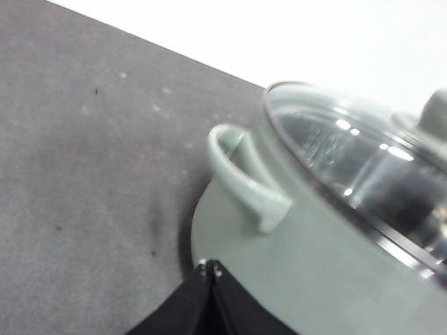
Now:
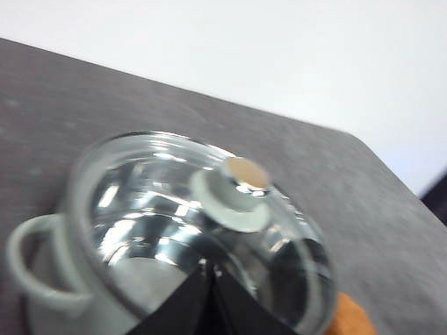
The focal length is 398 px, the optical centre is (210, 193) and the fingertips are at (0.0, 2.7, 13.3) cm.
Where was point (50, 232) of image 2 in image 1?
[240, 145]
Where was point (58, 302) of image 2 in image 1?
[258, 197]
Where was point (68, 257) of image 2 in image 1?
[264, 162]
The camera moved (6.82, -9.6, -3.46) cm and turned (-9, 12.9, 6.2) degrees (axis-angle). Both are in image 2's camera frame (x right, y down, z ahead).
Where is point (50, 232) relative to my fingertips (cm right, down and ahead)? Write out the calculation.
Match in image 1: (240, 145)
Lens distortion: small
With the camera's turn undone = (240, 145) rotated by (9, -12.9, -6.2) degrees = (140, 81)
Shift in y = 81 − 232 = -151 px
Pixels from centre = 81 − 193 = -112 px
Depth = (focal length × move down − pixels from centre × move ahead) ÷ shift = (398 × (-9.6) − (-112) × (-3.46)) ÷ (-151) = (-3820.8 − 387.52) ÷ (-151) = -4208.32 ÷ (-151) = 27.9 cm
Right of the camera = (x − centre x) × depth ÷ focal length = (50 − 210) × 27.9 ÷ 398 = -11.2 cm
Down from the camera = (y − centre y) × depth ÷ focal length = (232 − 193) × 27.9 ÷ 398 = 2.7 cm
Offset = (right, down, depth) − fingertips = (-11.2, 2.7, 27.9) − (0.0, 2.7, 13.3) = (-11.2, 0.0, 14.6) cm
Would the fingertips close on that exact spot? no
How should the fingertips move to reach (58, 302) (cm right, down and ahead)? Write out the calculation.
Match in image 1: (258, 197)
Lens distortion: small
With the camera's turn undone = (258, 197) rotated by (9, -12.9, -6.2) degrees = (165, 134)
Shift in y = 134 − 302 = -168 px
Pixels from centre = 134 − 193 = -59 px
Depth = (focal length × move down − pixels from centre × move ahead) ÷ shift = (398 × (-9.6) − (-59) × (-3.46)) ÷ (-168) = (-3820.8 − 204.14) ÷ (-168) = -4024.94 ÷ (-168) = 24.0 cm
Right of the camera = (x − centre x) × depth ÷ focal length = (58 − 210) × 24.0 ÷ 398 = -9.2 cm
Down from the camera = (y − centre y) × depth ÷ focal length = (302 − 193) × 24.0 ÷ 398 = 6.6 cm
Offset = (right, down, depth) − fingertips = (-9.2, 6.6, 24.0) − (0.0, 2.7, 13.3) = (-9.2, 3.9, 10.7) cm
Would the fingertips close on that exact spot? no
